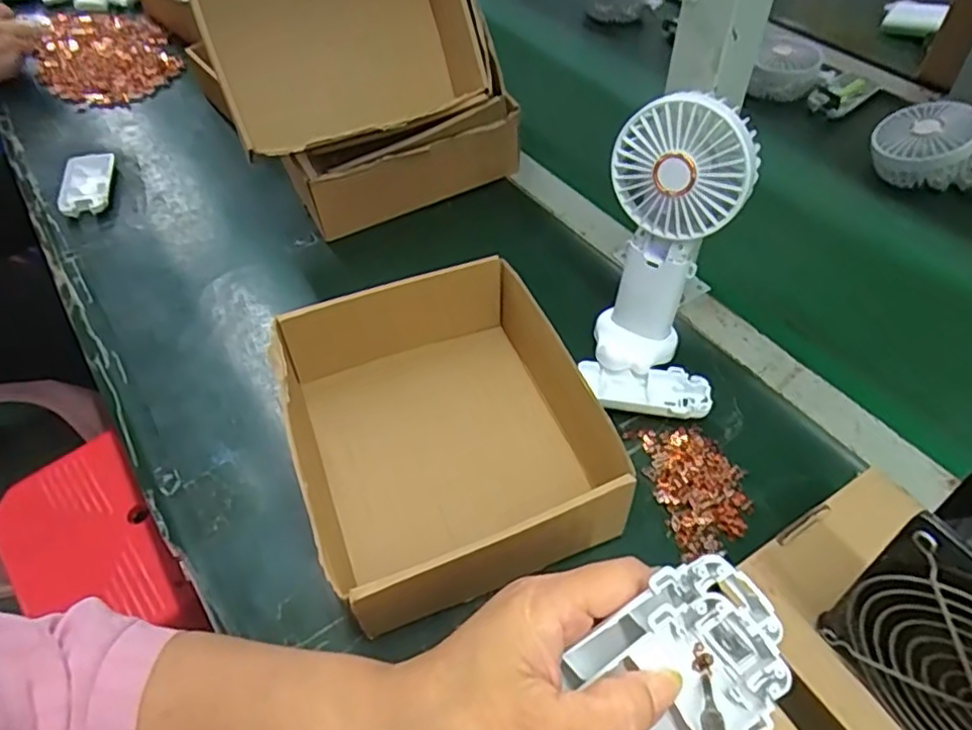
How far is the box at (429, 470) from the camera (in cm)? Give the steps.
Opposite edges: (375, 286), (496, 590)
Actual span ≈ 21.5 cm
Apparent span = √((496 − 375)² + (590 − 286)²) = 327 px
Focal length ≈ 660 px
Distance from the camera = focal length × actual span / apparent span = 660 × 21.5 / 327 = 43.4 cm
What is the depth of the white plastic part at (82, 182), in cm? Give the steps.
Opposite edges: (78, 156), (78, 218)
Actual span ≈ 6.5 cm
Apparent span = 218 − 156 = 62 px
Distance from the camera = focal length × actual span / apparent span = 660 × 6.5 / 62 = 69.2 cm
